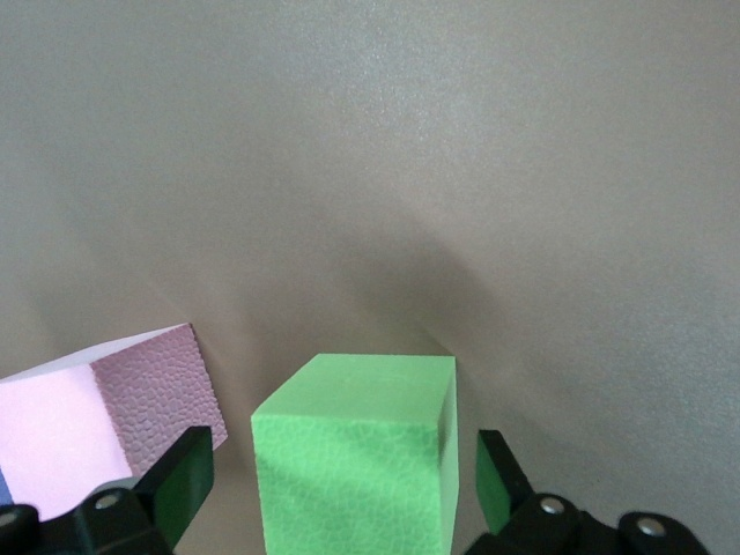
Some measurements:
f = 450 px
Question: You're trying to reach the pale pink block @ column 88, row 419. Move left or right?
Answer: Left

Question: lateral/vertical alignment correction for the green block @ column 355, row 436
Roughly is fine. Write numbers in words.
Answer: Right by one centimetre; up by two centimetres

